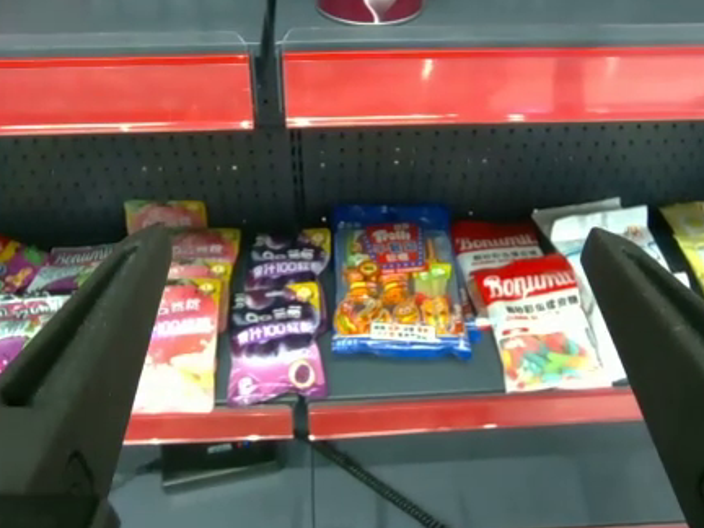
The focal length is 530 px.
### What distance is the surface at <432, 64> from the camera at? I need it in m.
Approx. 0.291 m

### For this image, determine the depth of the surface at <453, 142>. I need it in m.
Approx. 0.706 m

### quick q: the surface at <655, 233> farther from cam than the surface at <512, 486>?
No

